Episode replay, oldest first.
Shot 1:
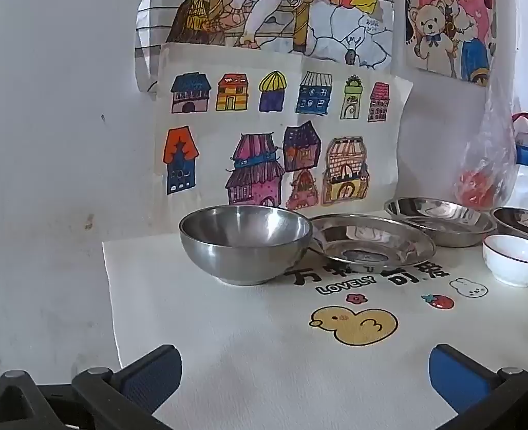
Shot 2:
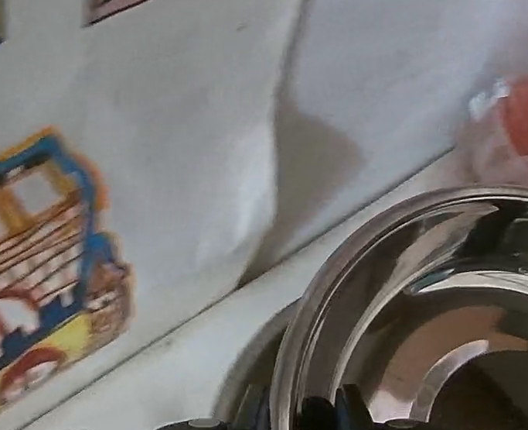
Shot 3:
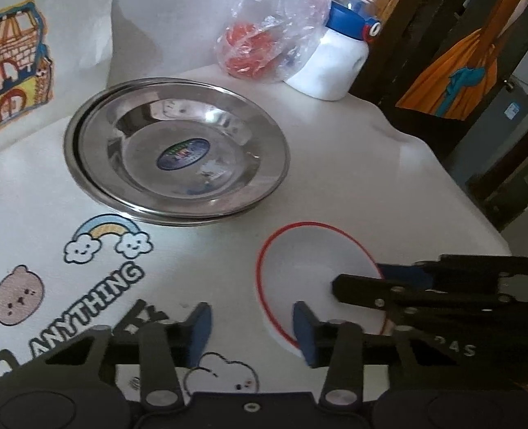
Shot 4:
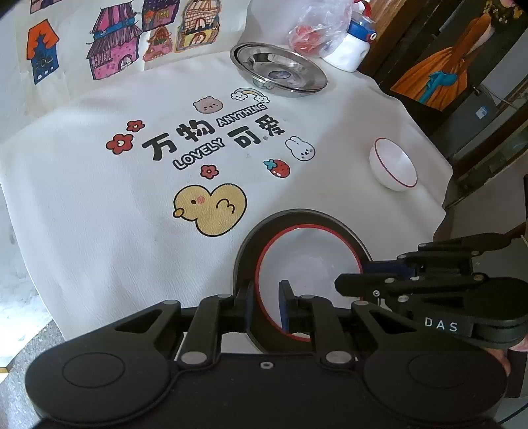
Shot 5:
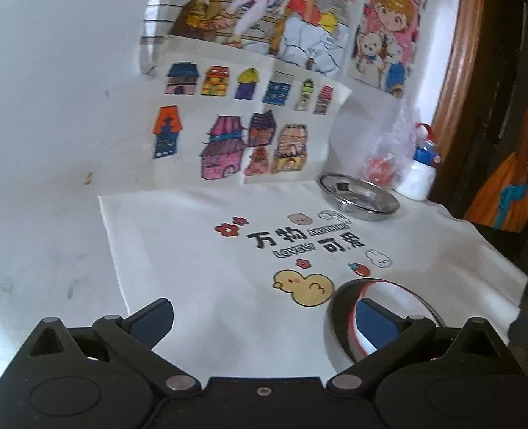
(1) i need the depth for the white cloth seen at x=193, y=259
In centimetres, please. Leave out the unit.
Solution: 30.1
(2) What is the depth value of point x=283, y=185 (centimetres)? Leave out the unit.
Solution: 53.8
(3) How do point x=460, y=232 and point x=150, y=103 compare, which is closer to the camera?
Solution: point x=150, y=103
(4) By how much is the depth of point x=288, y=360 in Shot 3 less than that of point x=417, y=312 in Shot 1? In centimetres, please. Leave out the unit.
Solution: 13.6
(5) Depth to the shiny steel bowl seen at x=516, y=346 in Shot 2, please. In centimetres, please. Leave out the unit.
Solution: 18.0
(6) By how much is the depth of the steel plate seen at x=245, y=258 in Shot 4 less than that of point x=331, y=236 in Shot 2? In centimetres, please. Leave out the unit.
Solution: 10.9
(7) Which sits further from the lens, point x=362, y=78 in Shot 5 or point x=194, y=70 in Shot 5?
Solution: point x=362, y=78 in Shot 5
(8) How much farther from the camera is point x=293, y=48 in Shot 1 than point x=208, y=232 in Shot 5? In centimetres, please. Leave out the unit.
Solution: 11.6
